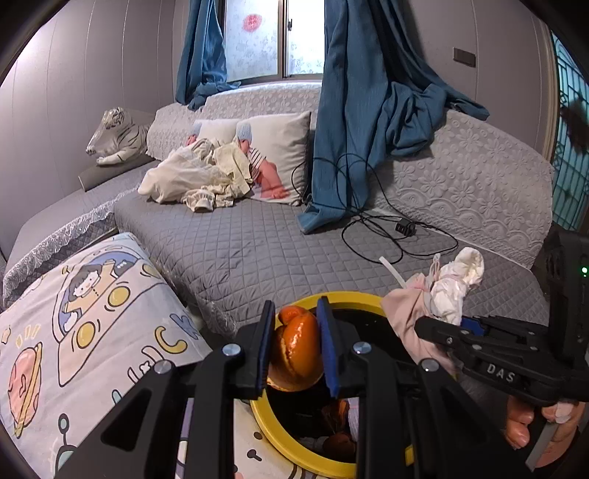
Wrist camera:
Estimate how far from the lens the plug at x=401, y=228 is. [inches] No need to be exact.
=> 27
Check whether the point at x=348, y=66 lies at a greater depth than the toy white tiger at x=118, y=136. Reply YES or NO.
=> NO
Which has the lower depth value, the pillow at x=284, y=147 or the grey quilted sofa at x=236, y=251?
=> grey quilted sofa
What's the depth to the orange peel at x=296, y=354, in inches? No need to be exact.
=> 4
Along the viewing direction, how far away is the hanging blue curtain at x=353, y=122, in inches? No need to be exact.
=> 29
Are the camera and the point at x=334, y=309 separated by more than 30 inches? Reply YES or NO.
=> NO
Which one is farther, camera-wise: the point at x=107, y=228 or the point at x=274, y=83?
=> point at x=274, y=83
how about the point at x=362, y=219, is it farther than 20 inches from the camera
Reply YES or NO.
=> YES
